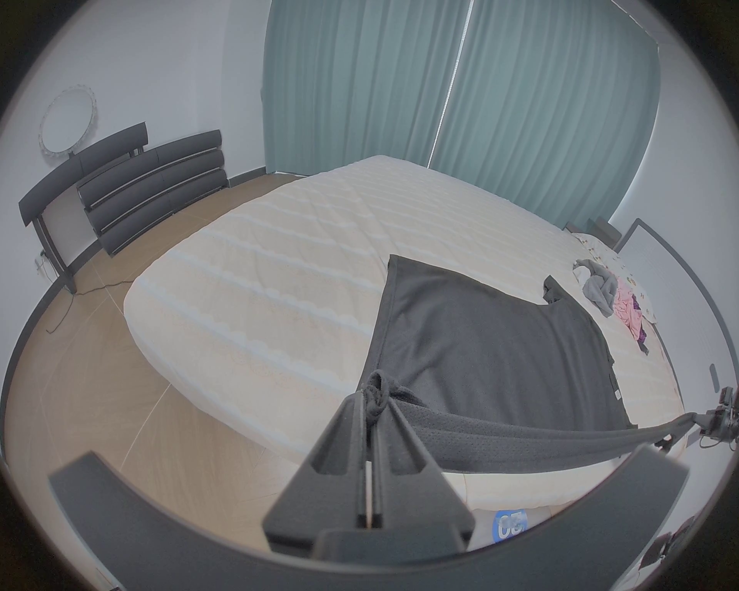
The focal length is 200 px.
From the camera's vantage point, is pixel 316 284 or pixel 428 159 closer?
pixel 316 284

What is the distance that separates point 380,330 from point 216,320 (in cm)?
21.1

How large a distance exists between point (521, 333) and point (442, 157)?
1.543 metres

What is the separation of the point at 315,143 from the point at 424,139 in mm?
1003

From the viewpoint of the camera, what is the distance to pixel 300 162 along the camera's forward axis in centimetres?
176.4

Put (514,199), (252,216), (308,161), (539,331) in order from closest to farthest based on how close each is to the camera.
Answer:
(539,331)
(252,216)
(514,199)
(308,161)

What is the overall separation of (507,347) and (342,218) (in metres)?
0.409

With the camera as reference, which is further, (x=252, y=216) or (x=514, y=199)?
(x=514, y=199)

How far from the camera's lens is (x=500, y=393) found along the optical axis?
20.7 cm

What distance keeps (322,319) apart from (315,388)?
86 mm

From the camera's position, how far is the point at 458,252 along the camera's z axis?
42.3 centimetres

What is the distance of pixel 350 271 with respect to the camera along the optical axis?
0.317 metres

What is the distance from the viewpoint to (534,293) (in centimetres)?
38.2

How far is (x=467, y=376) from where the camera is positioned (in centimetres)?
21.8

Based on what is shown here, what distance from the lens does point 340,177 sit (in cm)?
66.1

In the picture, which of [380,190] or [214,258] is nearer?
[214,258]

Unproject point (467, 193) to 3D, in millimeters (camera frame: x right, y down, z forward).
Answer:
(485, -502, 859)

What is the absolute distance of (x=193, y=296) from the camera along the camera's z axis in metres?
0.228

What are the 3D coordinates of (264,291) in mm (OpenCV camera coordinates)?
(-146, -5, 260)

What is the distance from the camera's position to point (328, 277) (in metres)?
0.300

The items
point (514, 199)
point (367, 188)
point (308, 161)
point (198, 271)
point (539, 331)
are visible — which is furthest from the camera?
point (308, 161)

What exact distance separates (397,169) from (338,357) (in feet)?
3.322

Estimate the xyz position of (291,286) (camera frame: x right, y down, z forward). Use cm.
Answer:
(-11.0, -1.4, 27.6)
